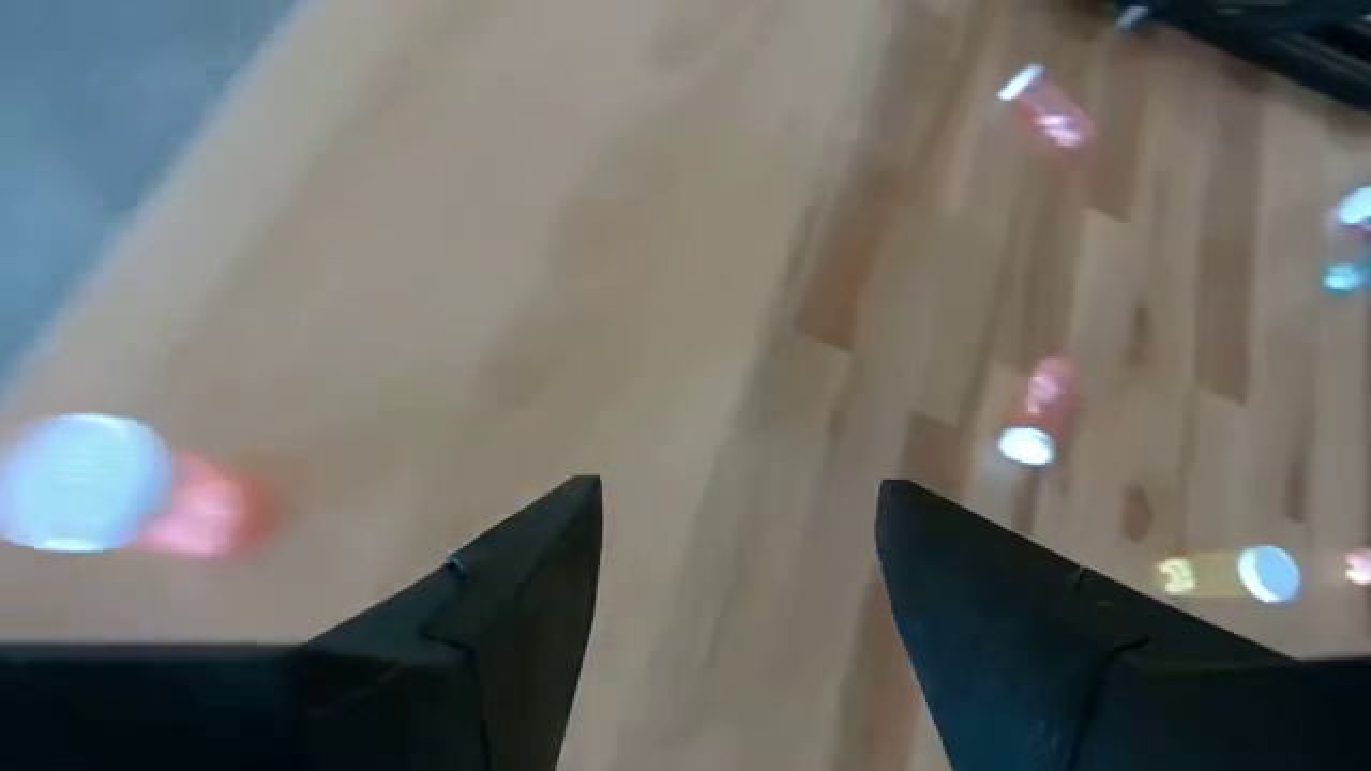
the white cap @ (1269, 568) distance from viewpoint:
34.0 centimeters.
object width the white cap @ (1269, 568):
2.9 centimeters.
